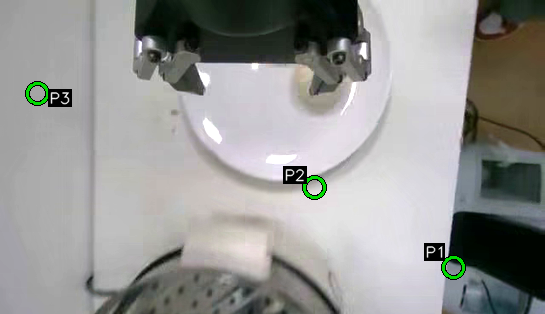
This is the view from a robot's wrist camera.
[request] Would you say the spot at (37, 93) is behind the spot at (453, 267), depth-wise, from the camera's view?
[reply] no
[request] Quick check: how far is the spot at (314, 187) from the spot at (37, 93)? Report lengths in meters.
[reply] 0.45 metres
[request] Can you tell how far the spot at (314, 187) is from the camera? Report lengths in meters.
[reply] 0.44 metres
